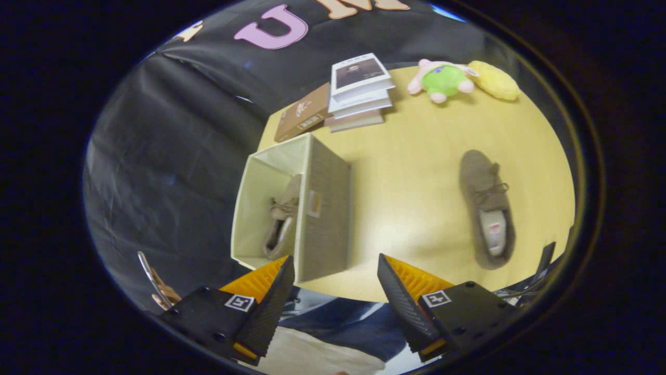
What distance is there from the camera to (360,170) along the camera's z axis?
403mm

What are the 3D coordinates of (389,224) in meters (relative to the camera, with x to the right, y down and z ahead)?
(0.104, 0.070, 0.326)

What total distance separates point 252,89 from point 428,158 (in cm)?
92.8

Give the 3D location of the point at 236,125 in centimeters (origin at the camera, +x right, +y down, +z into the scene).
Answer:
(-52.4, -41.0, 70.6)

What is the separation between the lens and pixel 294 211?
1.252 ft

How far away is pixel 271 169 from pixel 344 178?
0.204 metres

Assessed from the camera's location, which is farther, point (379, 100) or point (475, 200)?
point (379, 100)

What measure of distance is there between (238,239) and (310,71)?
0.865 metres

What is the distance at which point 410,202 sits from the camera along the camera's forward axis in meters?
0.319

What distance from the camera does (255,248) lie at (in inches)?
13.87

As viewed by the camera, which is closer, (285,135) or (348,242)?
(348,242)

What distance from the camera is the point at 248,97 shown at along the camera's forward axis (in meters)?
0.715

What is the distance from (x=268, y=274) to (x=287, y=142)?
27.3 cm

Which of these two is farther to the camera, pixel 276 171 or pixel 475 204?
pixel 276 171

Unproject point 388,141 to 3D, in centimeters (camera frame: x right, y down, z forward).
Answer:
(12.8, -15.0, 39.1)

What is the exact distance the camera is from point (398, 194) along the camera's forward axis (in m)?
0.338

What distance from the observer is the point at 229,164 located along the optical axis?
27.07 inches

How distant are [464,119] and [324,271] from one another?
19.69 inches

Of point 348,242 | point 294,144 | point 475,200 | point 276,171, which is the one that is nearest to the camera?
point 475,200

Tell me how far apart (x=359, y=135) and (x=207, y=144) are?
26.24 inches

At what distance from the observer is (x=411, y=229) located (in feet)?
0.983

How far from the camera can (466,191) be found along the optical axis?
25.1 cm

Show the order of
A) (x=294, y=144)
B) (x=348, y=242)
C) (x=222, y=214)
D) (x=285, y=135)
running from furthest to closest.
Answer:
(x=222, y=214)
(x=285, y=135)
(x=348, y=242)
(x=294, y=144)
